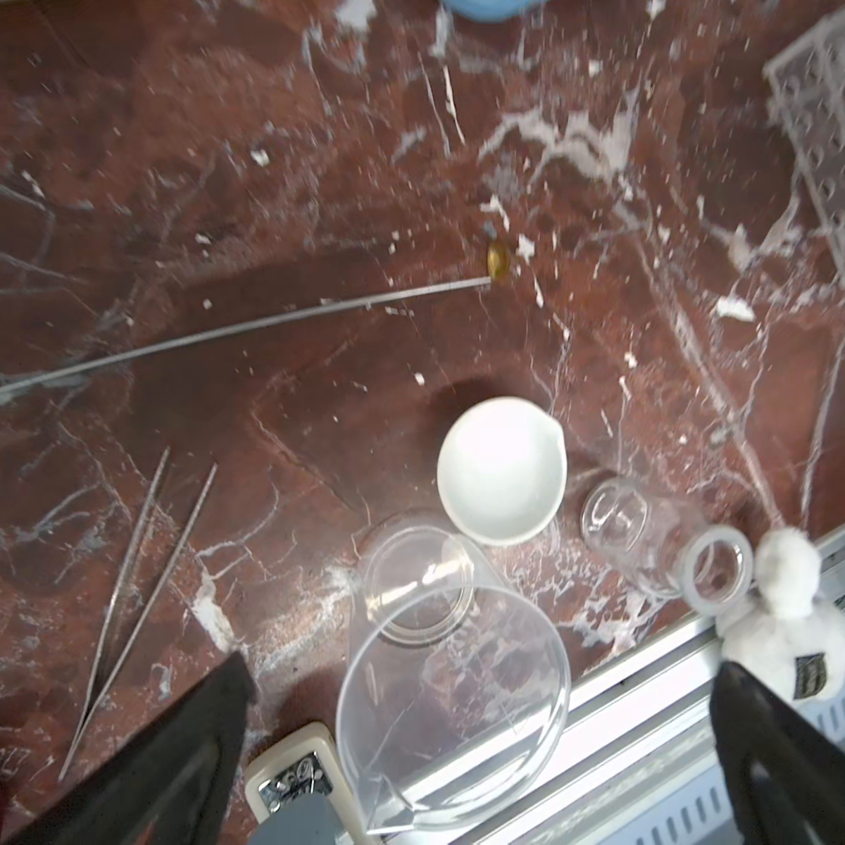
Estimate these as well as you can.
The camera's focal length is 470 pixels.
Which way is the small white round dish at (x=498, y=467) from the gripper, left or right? Pretty sure it's right.
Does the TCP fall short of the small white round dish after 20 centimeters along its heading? no
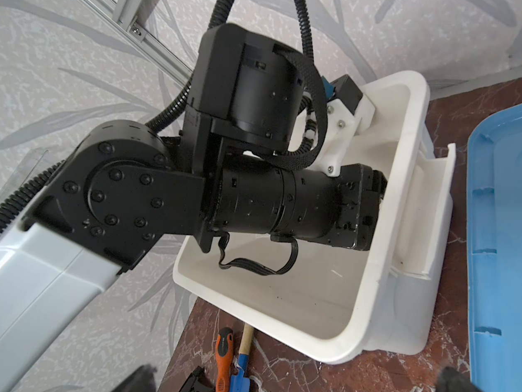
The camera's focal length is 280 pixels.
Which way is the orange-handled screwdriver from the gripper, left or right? Pretty sure it's left.
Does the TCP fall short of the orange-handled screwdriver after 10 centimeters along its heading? yes
